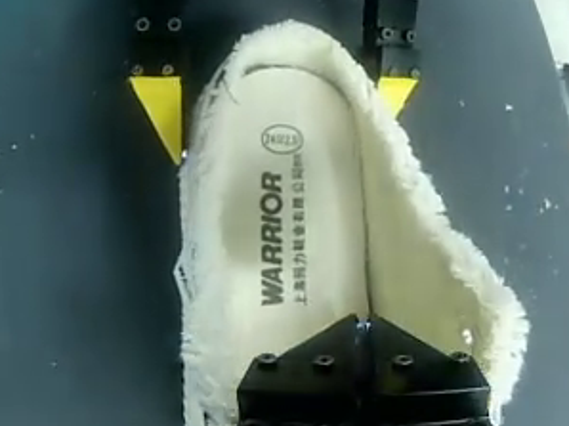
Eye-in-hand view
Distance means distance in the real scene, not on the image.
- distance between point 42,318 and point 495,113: 0.273 m
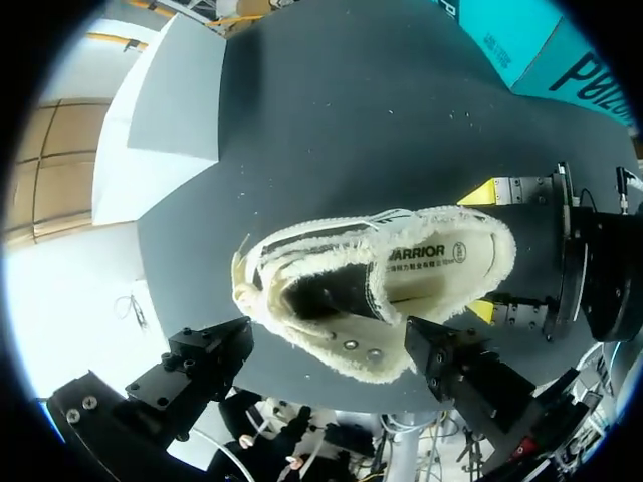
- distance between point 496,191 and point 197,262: 0.378 m
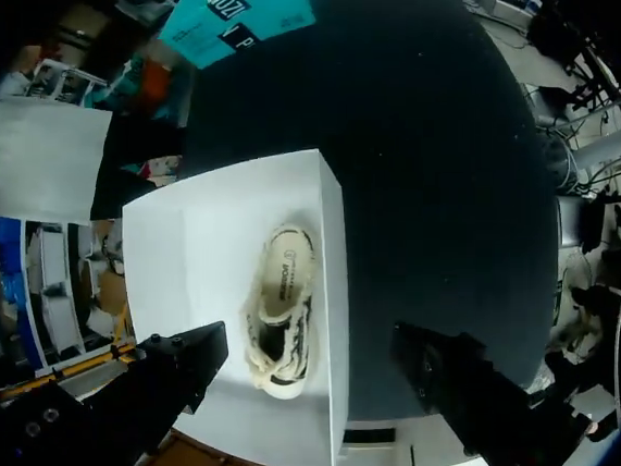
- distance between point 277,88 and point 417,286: 0.391 m
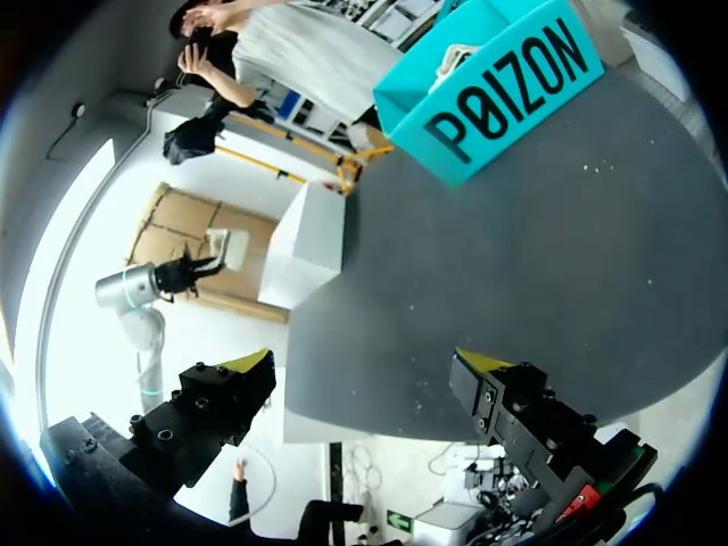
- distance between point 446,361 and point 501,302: 0.111 m
